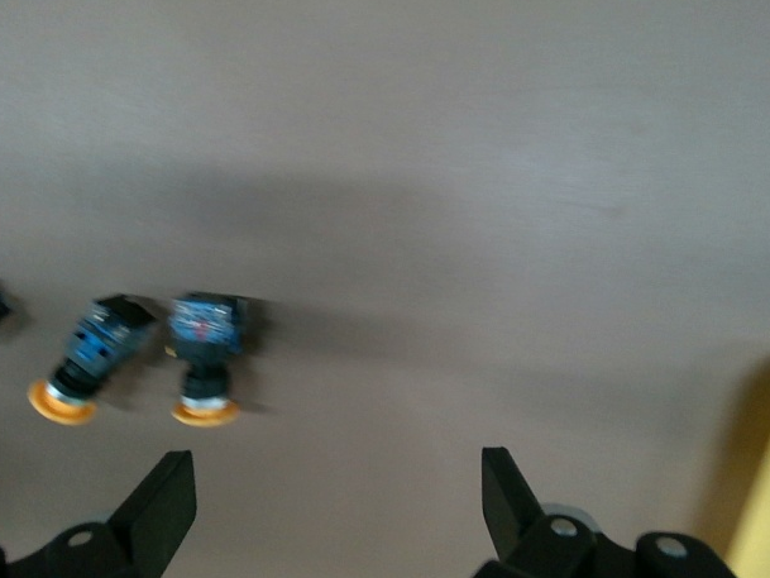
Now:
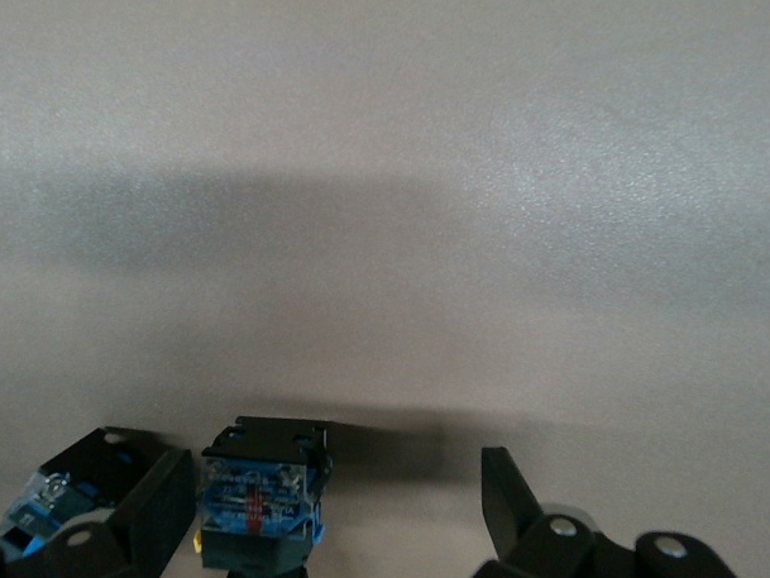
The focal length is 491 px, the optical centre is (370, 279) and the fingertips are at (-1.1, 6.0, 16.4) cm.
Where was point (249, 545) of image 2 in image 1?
[197, 346]
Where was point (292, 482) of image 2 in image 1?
[222, 316]
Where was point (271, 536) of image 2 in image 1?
[209, 342]
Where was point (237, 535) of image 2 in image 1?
[191, 341]
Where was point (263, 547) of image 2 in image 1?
[204, 347]
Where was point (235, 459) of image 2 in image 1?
[190, 303]
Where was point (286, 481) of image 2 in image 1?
[218, 315]
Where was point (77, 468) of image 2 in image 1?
[112, 307]
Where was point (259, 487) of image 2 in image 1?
[203, 317]
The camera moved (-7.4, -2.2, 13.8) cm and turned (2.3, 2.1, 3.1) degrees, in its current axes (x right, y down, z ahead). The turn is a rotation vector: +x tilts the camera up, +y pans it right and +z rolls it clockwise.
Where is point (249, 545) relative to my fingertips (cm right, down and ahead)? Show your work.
Match in image 1: (197, 346)
Lens distortion: small
With the camera's turn undone = (197, 346) rotated by (-2.3, -2.1, -3.1) degrees = (180, 377)
Shift in y = 377 - 545 = -168 px
Pixels from centre = 377 - 279 = 98 px
Depth = (focal length * move down - pixels from centre * move ahead) / shift = (491 * (-2.2) - 98 * 13.8) / (-168) = (-1080.2 - 1352.4) / (-168) = -2432.6 / (-168) = 14.5 cm
Right of the camera = (x - centre x) * depth / focal length = (249 - 370) * 14.5 / 491 = -3.6 cm
Down from the camera = (y - centre y) * depth / focal length = (545 - 279) * 14.5 / 491 = 7.9 cm
Offset = (right, down, depth) - fingertips = (-3.6, 7.9, 14.5) - (-1.1, 6.0, 16.4) = (-2.5, 1.9, -1.9) cm
Between the fingers? maybe
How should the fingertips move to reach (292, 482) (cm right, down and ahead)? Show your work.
Match in image 1: (222, 316)
Lens distortion: small
With the camera's turn undone = (222, 316) rotated by (-2.3, -2.1, -3.1) degrees = (204, 345)
Shift in y = 345 - 482 = -137 px
Pixels from centre = 345 - 279 = 66 px
Depth = (focal length * move down - pixels from centre * move ahead) / shift = (491 * (-2.2) - 66 * 13.8) / (-137) = (-1080.2 - 910.8) / (-137) = -1991 / (-137) = 14.5 cm
Right of the camera = (x - centre x) * depth / focal length = (292 - 370) * 14.5 / 491 = -2.3 cm
Down from the camera = (y - centre y) * depth / focal length = (482 - 279) * 14.5 / 491 = 6.0 cm
Offset = (right, down, depth) - fingertips = (-2.3, 6.0, 14.5) - (-1.1, 6.0, 16.4) = (-1.2, 0.0, -1.9) cm
Between the fingers? yes
